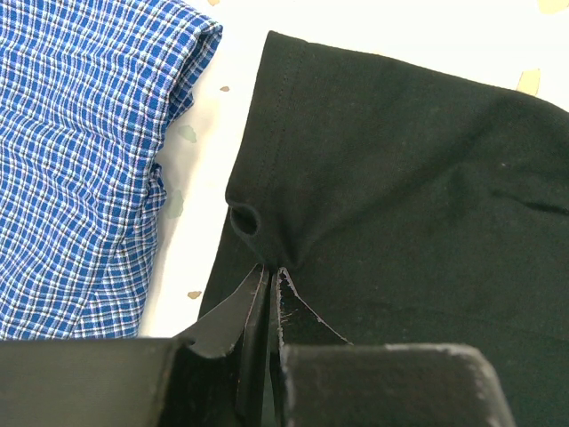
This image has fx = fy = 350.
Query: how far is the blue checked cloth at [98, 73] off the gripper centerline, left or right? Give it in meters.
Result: The lateral move that lines the hand up with the blue checked cloth is 0.074 meters to the left.
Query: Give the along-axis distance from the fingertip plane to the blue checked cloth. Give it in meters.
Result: The blue checked cloth lies ahead of the gripper tips, along the gripper axis, by 0.065 meters.
